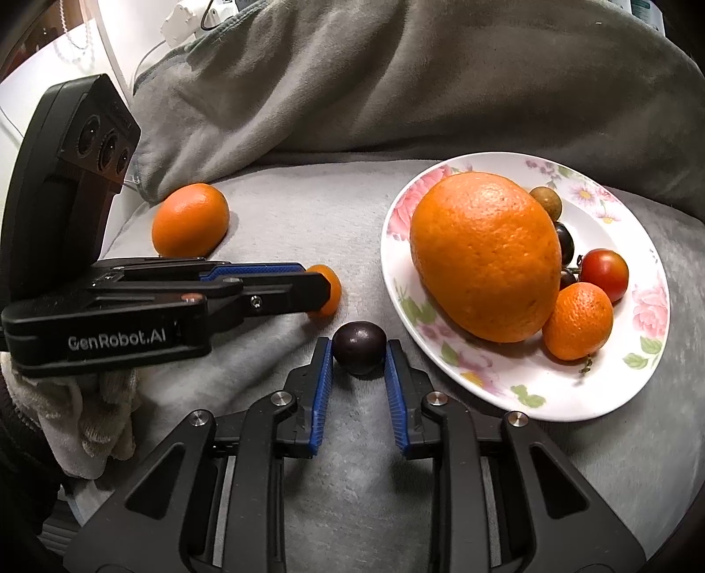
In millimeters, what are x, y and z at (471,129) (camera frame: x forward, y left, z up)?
(196, -101, 130)

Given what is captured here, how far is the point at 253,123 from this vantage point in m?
0.24

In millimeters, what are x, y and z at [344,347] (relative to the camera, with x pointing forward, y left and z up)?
(113, 4, -29)

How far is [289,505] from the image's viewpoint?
87 millimetres

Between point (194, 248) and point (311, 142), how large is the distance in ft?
0.52

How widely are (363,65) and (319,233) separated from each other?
14.6 centimetres

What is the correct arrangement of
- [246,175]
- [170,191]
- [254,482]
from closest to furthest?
[254,482] < [246,175] < [170,191]

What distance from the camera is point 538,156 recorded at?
0.19 meters

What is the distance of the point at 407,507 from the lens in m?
0.08

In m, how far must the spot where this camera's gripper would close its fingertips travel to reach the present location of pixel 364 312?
0.03

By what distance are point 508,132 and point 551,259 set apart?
7.04 inches

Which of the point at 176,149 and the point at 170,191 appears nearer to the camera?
the point at 176,149

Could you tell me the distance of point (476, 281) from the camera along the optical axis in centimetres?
8.0

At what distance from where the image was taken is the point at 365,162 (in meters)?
0.24

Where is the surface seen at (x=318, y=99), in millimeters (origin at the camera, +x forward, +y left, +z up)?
(202, 33, 159)

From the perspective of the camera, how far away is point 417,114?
0.640ft

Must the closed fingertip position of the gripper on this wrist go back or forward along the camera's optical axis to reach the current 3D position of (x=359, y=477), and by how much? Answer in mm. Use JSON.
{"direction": "back", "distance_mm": 36}

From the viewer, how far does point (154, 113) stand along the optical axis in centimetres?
24.4

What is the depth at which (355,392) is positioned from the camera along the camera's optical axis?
0.12 m

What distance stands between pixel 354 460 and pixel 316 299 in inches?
3.02

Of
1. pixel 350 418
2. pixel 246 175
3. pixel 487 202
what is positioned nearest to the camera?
pixel 487 202

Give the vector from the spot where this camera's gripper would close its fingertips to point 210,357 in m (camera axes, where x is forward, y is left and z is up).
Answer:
(0.017, 0.091, -0.013)

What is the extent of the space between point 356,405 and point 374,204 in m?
0.14

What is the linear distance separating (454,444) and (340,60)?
0.25 metres

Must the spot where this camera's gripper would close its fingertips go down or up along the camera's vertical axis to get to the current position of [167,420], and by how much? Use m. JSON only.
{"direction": "down", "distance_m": 0.051}

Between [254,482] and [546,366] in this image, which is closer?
[254,482]

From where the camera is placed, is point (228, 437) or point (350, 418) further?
point (350, 418)
